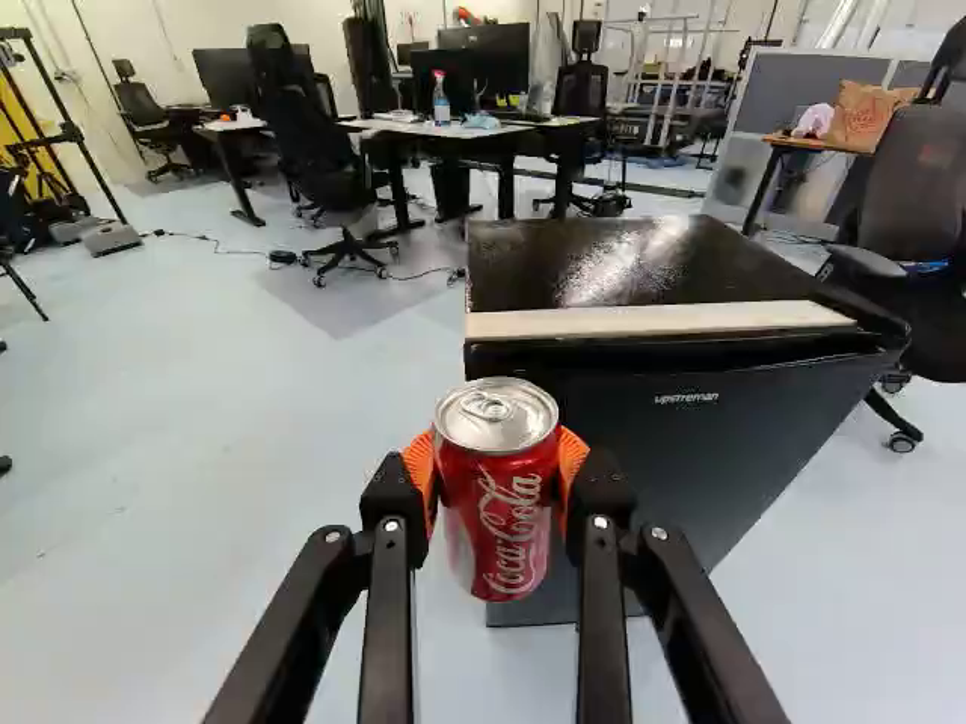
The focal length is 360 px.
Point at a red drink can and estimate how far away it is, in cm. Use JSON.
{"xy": [494, 426], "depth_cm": 15.7}
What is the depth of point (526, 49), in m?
2.11
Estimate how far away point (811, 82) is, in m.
2.38
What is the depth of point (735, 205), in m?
3.07
